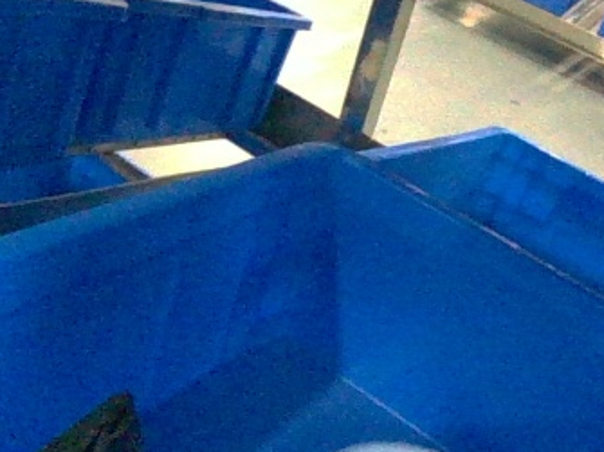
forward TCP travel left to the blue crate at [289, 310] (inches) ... 14.4
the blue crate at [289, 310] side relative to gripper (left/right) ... left
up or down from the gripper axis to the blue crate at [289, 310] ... down
